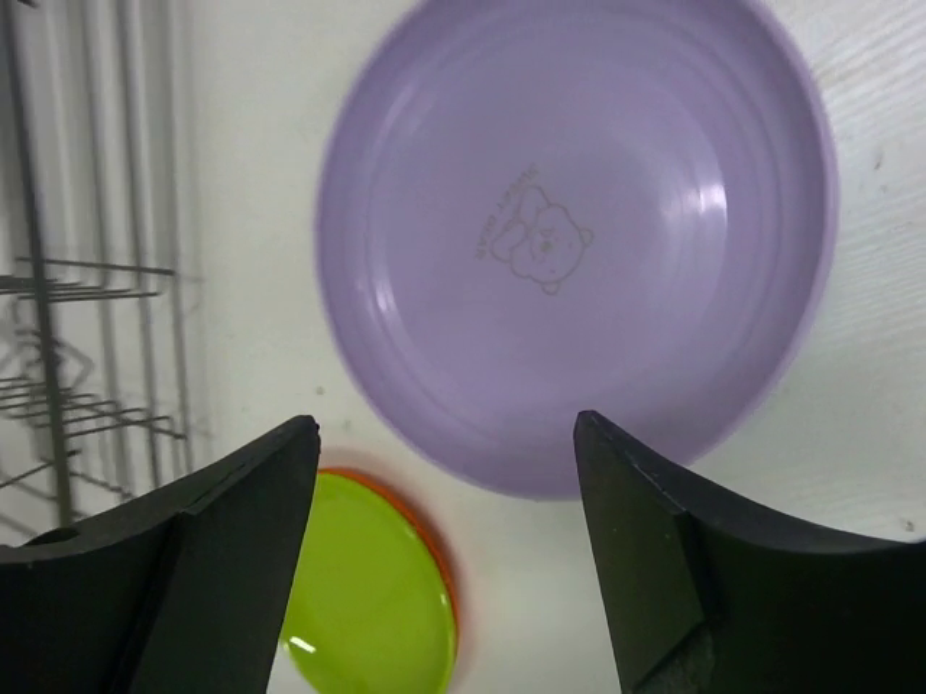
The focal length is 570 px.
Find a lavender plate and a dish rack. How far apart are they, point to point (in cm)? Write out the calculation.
Lavender plate: pixel (576, 208), depth ≈ 23.5 cm
Dish rack: pixel (102, 393), depth ≈ 47.1 cm
Gap across the image ≈ 36.1 cm
Depth gap = 47.1 - 23.5 = 23.6 cm
Straight-line distance = sqrt(gap across the image^2 + depth gap^2) = sqrt(36.1^2 + 23.6^2) = 43.1 cm
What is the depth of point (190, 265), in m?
0.393
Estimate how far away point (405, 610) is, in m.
0.327
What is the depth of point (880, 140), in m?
0.198
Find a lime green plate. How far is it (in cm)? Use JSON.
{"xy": [371, 625], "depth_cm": 34.4}
